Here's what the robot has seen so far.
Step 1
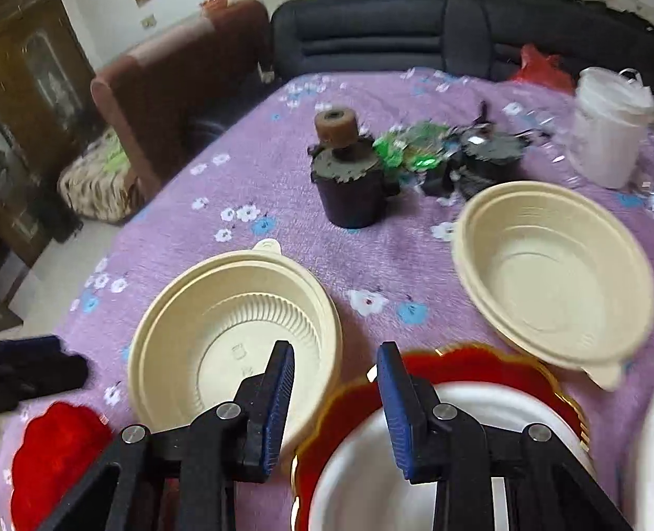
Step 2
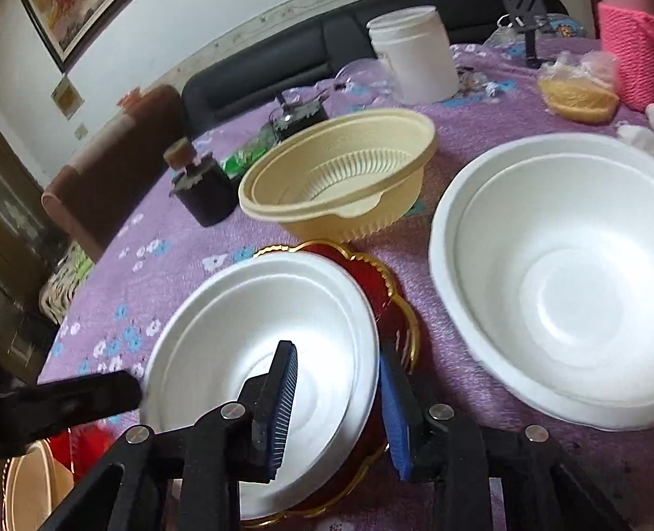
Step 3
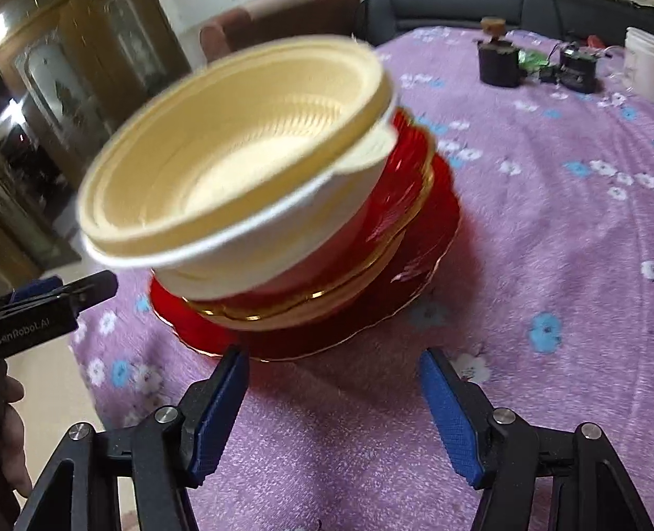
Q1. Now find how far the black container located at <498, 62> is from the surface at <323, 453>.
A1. 43.9 cm

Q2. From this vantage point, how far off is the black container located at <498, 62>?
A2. 30.0 cm

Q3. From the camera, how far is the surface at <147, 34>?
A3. 212.7 cm

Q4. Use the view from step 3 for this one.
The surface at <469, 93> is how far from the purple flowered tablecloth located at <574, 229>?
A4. 23.8 cm

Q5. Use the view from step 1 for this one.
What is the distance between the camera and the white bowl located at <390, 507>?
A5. 13.4 cm

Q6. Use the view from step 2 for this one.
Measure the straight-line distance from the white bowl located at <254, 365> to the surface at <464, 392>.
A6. 11.4 cm

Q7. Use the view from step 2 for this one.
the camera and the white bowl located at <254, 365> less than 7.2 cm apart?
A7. no

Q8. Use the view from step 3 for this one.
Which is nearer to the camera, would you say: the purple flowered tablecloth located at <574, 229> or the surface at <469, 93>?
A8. the purple flowered tablecloth located at <574, 229>

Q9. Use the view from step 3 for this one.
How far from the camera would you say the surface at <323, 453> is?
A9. 13.5 cm

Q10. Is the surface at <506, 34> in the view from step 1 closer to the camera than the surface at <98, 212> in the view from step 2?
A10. yes

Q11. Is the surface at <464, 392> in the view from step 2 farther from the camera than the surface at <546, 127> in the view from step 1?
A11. no

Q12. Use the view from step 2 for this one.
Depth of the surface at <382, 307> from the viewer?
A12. 14.6 cm

